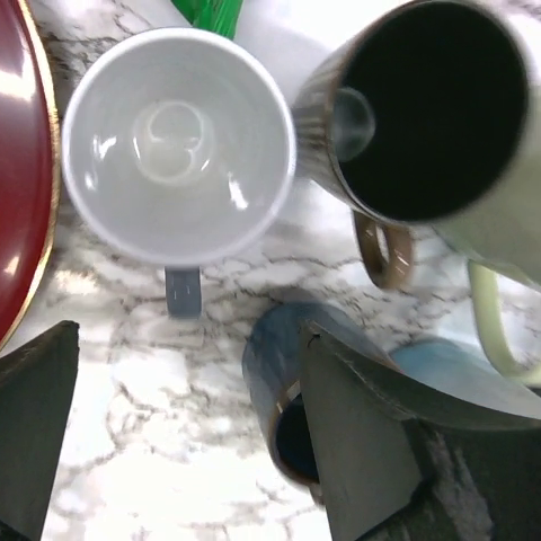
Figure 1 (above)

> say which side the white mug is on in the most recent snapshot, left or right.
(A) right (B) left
(B) left
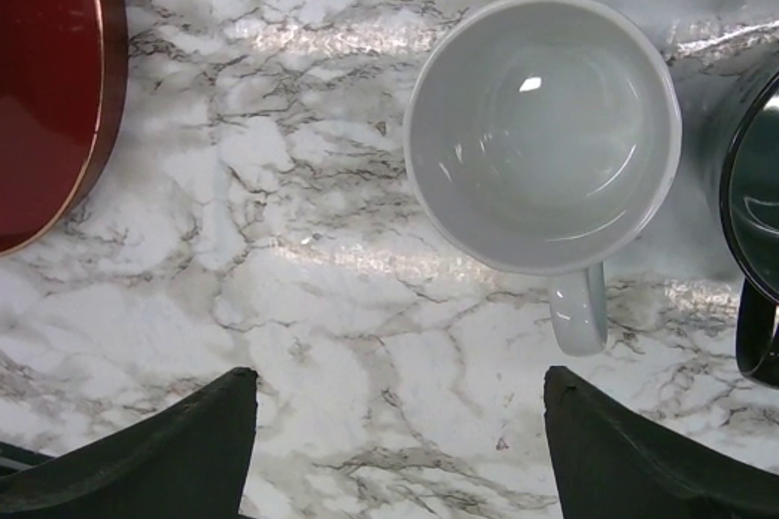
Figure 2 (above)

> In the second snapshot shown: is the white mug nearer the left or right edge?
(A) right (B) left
(A) right
